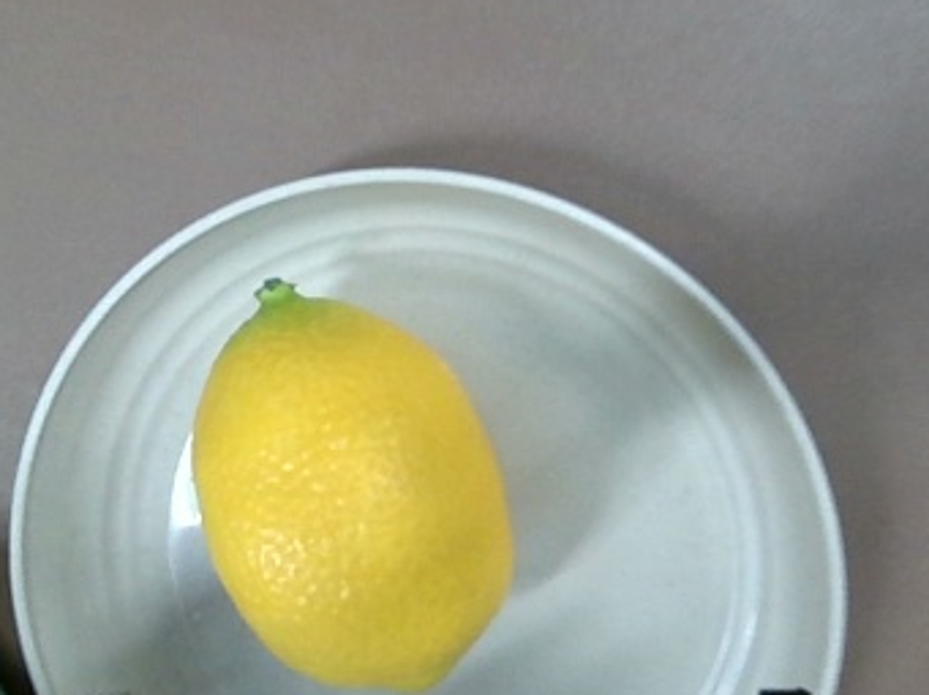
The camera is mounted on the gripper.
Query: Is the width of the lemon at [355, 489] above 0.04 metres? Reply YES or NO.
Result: YES
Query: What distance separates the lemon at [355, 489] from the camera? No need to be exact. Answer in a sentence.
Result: The lemon at [355, 489] is at a depth of 0.21 metres.
